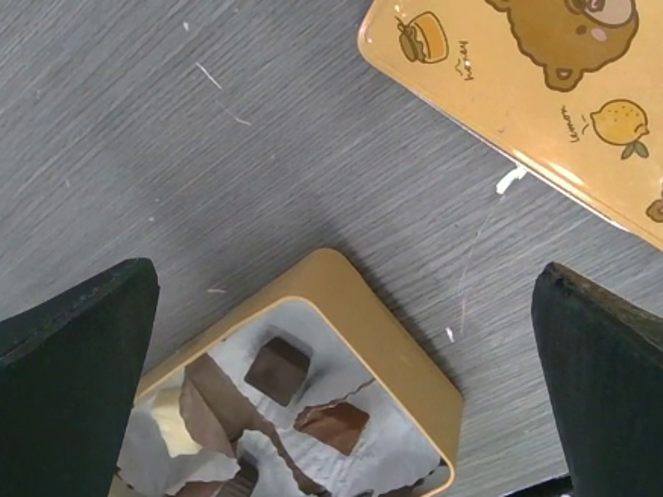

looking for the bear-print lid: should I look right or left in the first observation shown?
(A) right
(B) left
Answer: A
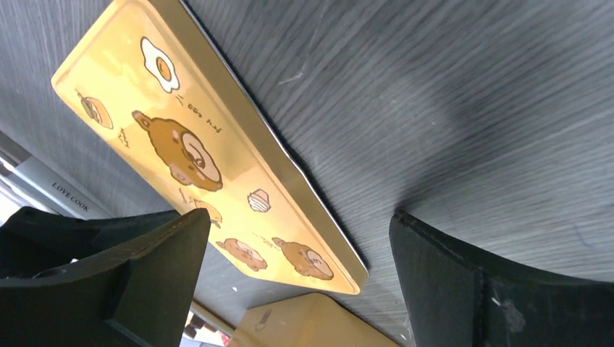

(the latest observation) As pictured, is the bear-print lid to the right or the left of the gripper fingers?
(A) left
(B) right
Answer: A
